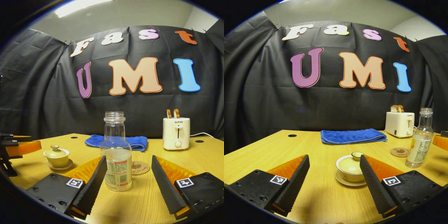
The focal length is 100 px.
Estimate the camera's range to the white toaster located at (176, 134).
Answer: 34.0 cm
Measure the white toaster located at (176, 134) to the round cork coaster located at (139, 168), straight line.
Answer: 22.7 cm
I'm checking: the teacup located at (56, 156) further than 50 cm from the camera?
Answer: no
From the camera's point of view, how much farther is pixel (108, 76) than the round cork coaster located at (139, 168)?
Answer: 49.1 cm
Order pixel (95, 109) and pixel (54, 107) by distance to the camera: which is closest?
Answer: pixel (95, 109)
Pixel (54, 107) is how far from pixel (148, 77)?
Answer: 103.5 cm
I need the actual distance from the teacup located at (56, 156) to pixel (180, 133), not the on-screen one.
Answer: 46.1 cm
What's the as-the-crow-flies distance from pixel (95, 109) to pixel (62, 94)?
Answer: 48.9 cm
